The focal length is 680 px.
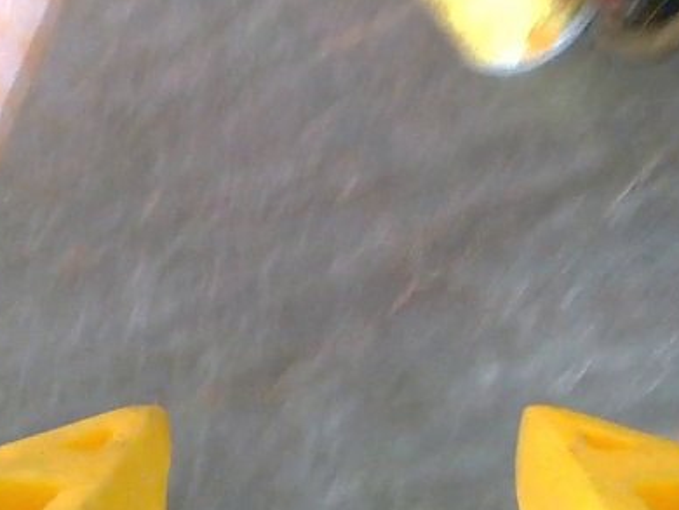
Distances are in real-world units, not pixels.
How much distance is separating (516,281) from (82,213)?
1.076 feet

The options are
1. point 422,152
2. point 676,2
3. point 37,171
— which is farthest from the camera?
point 37,171

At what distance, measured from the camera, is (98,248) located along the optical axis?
44.9 centimetres

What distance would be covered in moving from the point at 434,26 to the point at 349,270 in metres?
0.135

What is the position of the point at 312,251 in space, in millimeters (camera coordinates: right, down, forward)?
(-13, -2, 336)

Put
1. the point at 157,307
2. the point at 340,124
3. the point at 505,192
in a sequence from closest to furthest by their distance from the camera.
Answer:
the point at 505,192 → the point at 340,124 → the point at 157,307

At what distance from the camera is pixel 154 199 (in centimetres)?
43.2

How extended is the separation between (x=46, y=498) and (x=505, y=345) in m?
0.212

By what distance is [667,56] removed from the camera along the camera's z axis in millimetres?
263

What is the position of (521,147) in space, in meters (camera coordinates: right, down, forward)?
(0.078, -0.046, 0.288)

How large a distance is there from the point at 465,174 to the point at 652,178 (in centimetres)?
7.8

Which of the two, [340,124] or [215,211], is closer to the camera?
[340,124]

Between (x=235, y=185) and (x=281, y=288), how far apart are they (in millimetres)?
81

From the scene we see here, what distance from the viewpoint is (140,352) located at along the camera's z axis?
38.6 centimetres

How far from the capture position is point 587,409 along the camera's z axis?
0.778 ft

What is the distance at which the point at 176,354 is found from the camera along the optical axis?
0.367 meters

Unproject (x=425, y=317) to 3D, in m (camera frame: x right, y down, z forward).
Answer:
(0.036, 0.026, 0.287)

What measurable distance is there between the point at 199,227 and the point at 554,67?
0.703 ft

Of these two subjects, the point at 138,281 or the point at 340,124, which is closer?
the point at 340,124

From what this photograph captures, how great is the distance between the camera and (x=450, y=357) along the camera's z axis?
0.274 meters

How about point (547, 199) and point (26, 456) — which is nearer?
point (26, 456)

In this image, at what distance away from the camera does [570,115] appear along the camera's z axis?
280 mm

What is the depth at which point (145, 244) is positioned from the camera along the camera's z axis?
421mm
